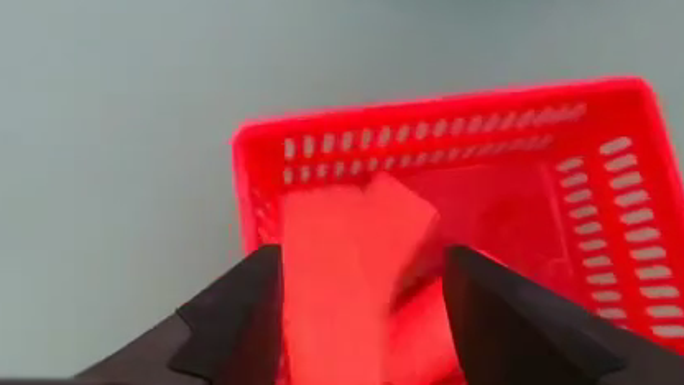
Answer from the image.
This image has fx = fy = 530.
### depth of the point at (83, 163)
Around 8.5 inches.

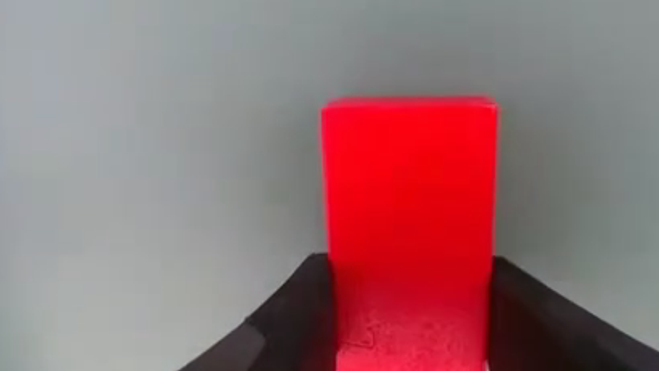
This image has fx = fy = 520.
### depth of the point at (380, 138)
Around 3.4 inches.

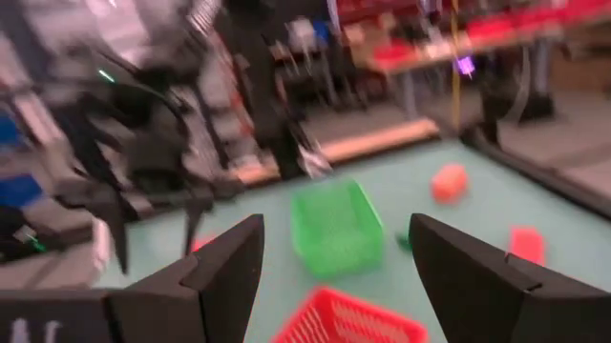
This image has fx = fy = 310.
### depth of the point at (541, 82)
Around 103.2 inches.

